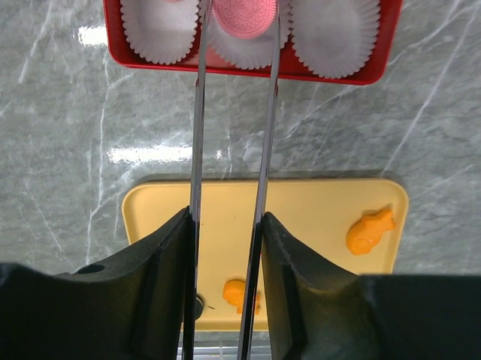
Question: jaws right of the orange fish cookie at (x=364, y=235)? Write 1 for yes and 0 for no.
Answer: 0

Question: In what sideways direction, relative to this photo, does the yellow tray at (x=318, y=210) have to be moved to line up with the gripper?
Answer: left

